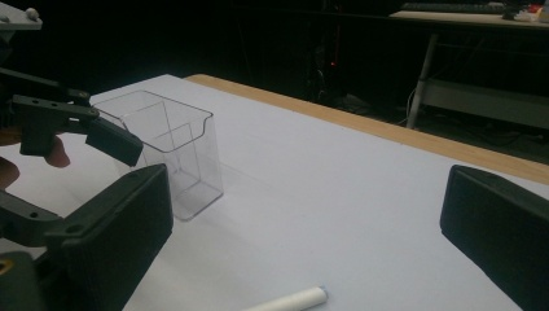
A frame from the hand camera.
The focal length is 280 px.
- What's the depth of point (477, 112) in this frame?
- Around 152 centimeters.
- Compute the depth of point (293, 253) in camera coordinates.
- Approximately 26 centimeters.
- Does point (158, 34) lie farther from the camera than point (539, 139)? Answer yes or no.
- No.
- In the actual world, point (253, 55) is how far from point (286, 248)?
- Looks like 153 centimeters.
